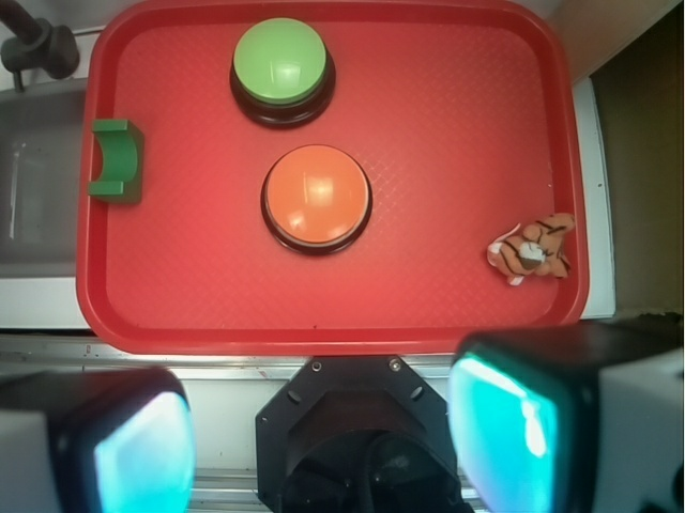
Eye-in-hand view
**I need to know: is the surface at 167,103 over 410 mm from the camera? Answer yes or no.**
No.

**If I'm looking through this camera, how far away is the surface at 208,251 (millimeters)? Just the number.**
284

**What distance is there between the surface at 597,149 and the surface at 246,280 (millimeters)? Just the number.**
327

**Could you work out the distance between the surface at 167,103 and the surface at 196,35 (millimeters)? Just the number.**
66

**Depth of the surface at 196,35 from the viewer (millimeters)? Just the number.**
294

